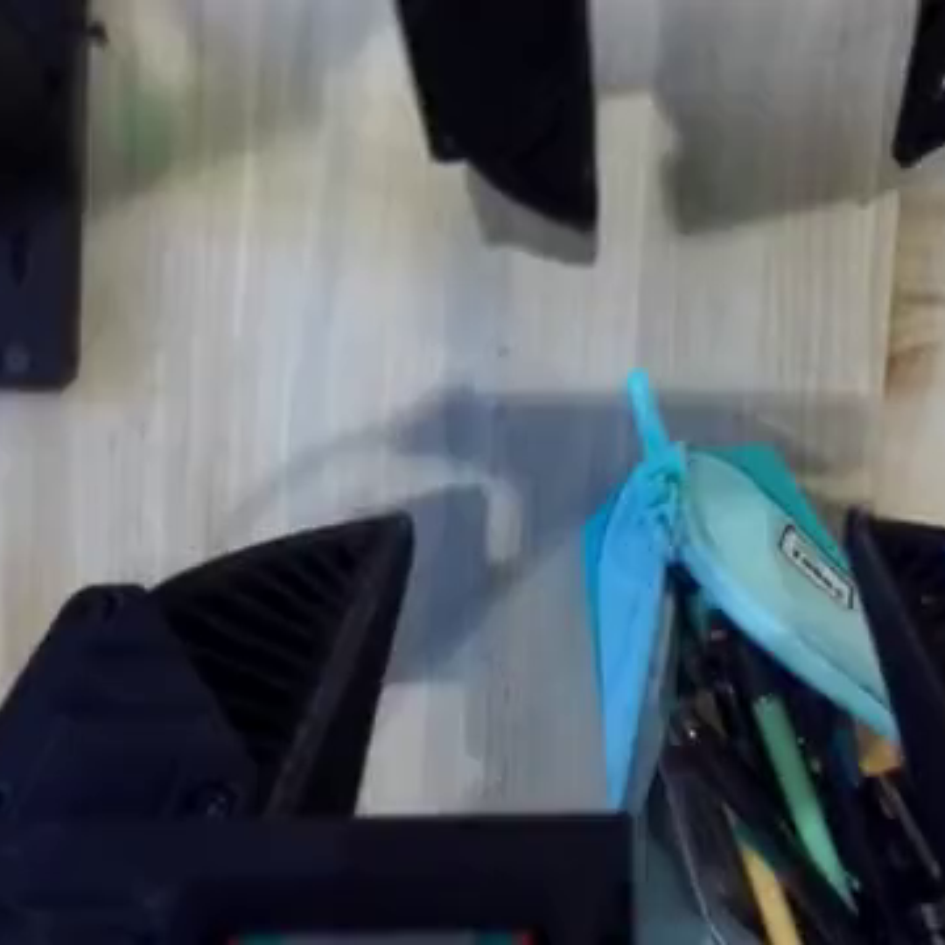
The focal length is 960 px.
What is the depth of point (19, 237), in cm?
32.7
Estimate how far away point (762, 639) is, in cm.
26.8
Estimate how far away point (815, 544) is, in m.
0.320
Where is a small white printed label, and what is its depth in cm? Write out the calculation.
Pixel: (796, 547)
Edges: (783, 535), (852, 604)
Size in the image = sqrt((852 - 783)^2 + (604 - 535)^2) = 98 px
True size: about 3.1 cm
Depth = focal length * true size / size in the image = 960 * 3.1 / 98 = 30.4 cm
